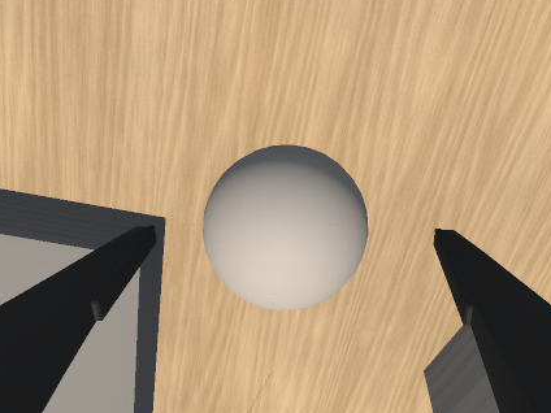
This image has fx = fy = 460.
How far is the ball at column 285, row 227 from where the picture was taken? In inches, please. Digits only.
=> 3.7
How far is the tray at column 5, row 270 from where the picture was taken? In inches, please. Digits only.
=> 6.0
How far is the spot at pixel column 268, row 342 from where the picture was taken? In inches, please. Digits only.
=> 6.3
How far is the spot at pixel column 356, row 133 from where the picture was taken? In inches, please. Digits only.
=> 4.8
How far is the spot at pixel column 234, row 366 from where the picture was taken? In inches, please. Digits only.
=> 6.6
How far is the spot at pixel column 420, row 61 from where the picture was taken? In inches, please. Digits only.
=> 4.4
